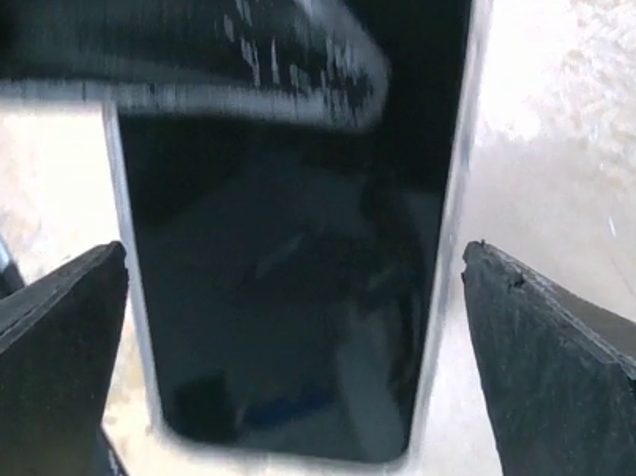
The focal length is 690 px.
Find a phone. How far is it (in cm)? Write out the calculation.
Position in the image: (288, 221)
Endpoints: (111, 155), (460, 197)
Size in pixels = √((460 − 111)² + (197 − 155)²) = 352 px
Physical size ≈ 7.4 cm
Distance from the camera = focal length × physical size ÷ size in pixels = 690 × 7.4 ÷ 352 = 14.5 cm
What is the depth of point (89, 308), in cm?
12.2
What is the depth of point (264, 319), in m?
0.161
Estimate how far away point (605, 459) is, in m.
0.079
